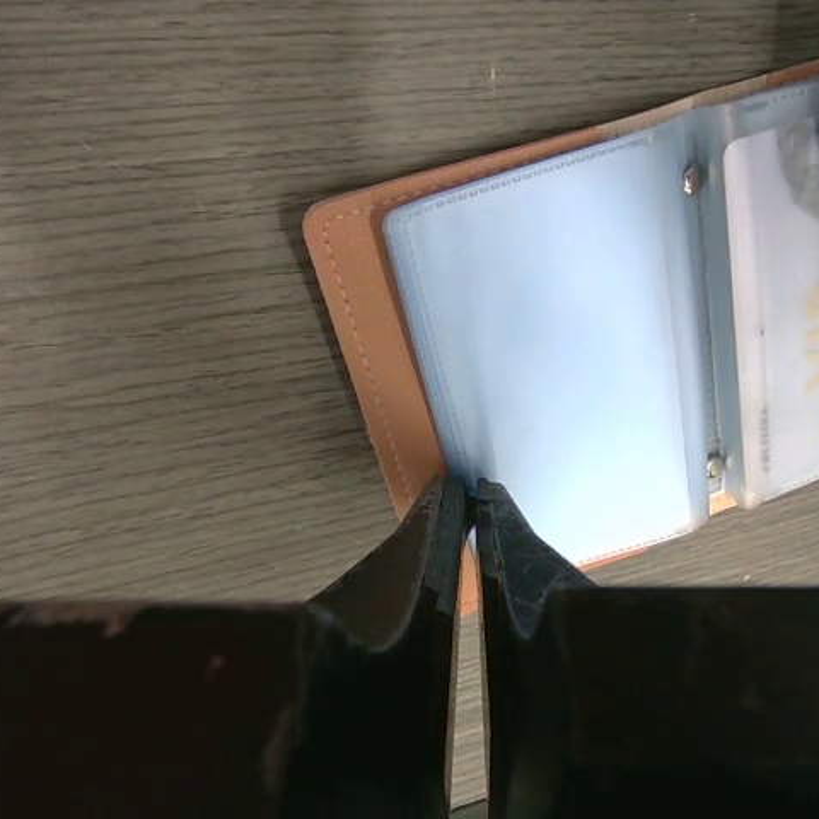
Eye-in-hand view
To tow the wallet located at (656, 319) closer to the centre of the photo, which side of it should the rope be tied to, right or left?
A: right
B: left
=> B
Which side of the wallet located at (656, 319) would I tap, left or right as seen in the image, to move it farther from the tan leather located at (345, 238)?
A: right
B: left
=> B
